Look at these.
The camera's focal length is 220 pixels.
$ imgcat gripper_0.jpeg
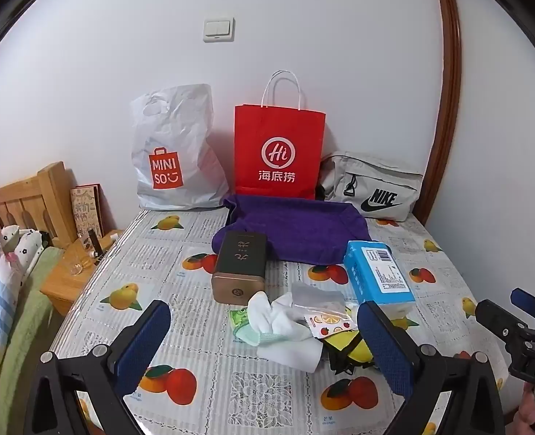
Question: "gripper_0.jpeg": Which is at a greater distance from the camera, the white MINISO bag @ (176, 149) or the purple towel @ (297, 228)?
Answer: the purple towel

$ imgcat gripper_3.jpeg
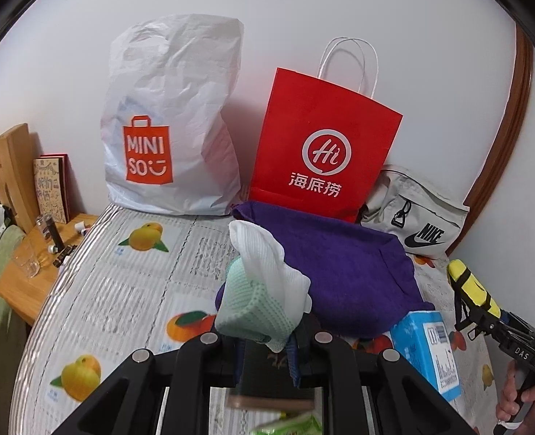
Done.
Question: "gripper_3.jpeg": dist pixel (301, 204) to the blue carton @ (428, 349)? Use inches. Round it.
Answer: 13 in

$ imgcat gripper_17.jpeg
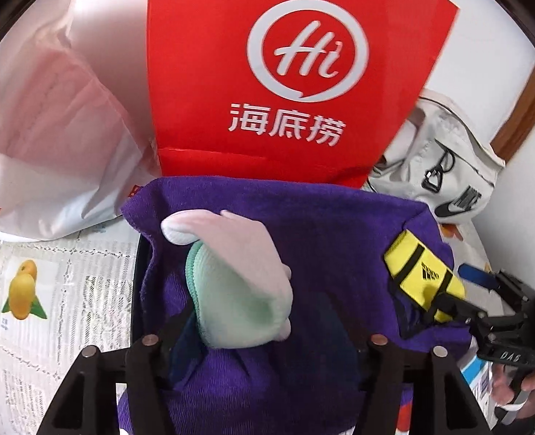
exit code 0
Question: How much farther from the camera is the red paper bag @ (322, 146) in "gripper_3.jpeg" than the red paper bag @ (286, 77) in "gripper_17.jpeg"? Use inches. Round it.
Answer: 8 in

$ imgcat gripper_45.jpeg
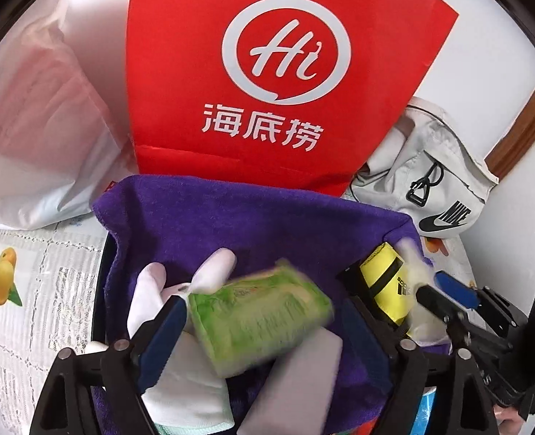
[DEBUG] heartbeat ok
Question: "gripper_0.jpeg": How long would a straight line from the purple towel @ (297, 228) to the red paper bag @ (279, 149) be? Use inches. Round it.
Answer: 8 in

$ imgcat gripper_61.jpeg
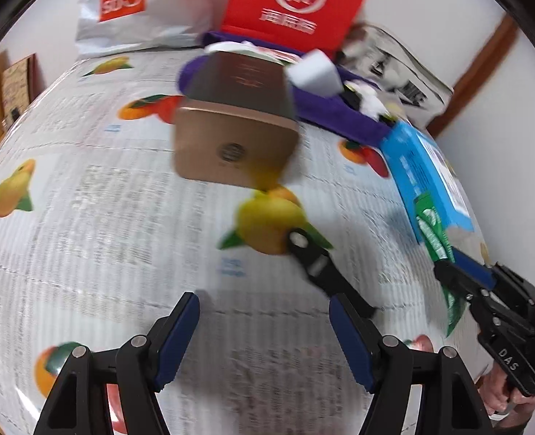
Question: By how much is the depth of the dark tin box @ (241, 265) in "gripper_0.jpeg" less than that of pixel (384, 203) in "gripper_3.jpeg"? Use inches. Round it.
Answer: 4 in

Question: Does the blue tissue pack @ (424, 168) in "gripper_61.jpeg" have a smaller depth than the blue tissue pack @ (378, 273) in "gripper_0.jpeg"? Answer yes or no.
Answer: yes

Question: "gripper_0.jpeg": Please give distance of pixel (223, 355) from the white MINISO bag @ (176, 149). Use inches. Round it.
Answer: 17 in

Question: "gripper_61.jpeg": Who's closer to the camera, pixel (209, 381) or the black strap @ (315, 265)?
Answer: pixel (209, 381)

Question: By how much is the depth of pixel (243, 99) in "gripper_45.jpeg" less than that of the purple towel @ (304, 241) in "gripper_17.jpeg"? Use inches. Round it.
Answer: 3 in

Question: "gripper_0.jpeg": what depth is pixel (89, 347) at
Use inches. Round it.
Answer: 8 in

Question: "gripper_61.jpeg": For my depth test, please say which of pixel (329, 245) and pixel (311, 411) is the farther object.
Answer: pixel (329, 245)

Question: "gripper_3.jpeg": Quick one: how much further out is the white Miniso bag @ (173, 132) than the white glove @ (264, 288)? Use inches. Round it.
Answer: 7 in

